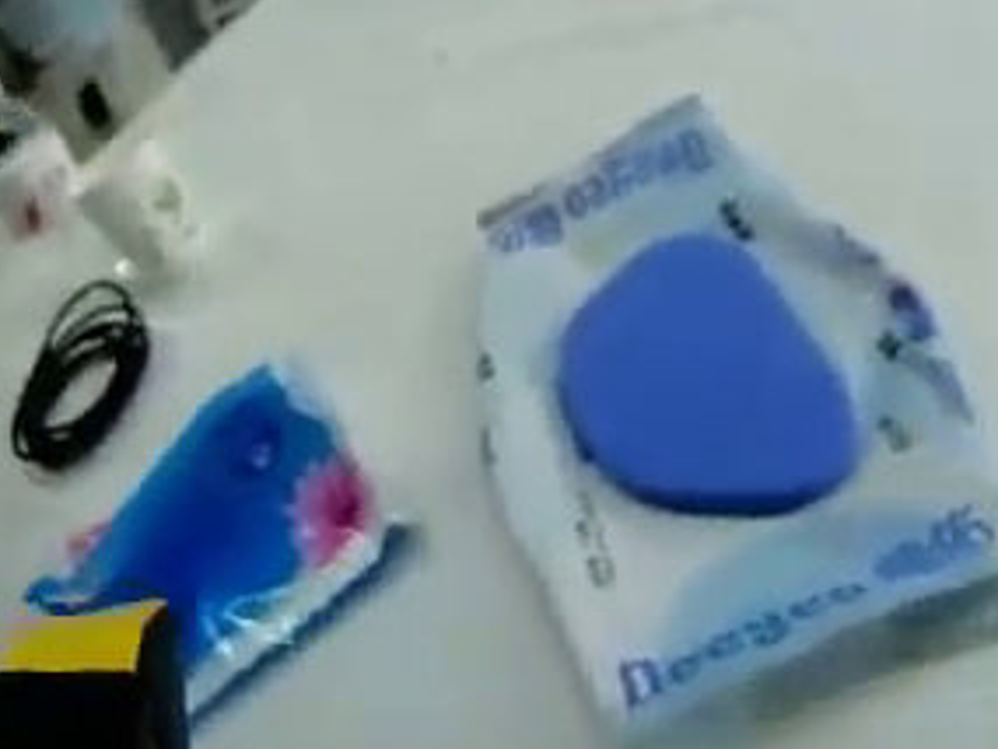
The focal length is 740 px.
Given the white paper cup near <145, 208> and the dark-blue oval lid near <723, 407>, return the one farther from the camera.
The white paper cup, it's more distant.
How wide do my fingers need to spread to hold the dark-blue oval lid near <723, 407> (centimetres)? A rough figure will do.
Just about 7 cm.
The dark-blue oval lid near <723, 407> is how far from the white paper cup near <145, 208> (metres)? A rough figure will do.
The distance is about 0.34 m.
